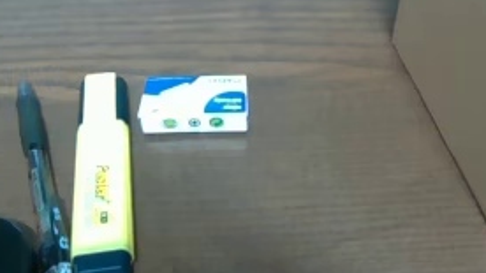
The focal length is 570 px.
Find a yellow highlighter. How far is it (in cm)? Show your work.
Location: (101, 182)
Edge pixels: (74, 178), (131, 178)
Size in the image = 131 − 74 = 57 px
Physical size ≈ 2.5 cm
Distance = focal length × physical size / size in the image = 570 × 2.5 / 57 = 25.0 cm
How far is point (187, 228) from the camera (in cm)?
25.3
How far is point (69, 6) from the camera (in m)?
0.358
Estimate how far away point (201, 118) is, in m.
0.277
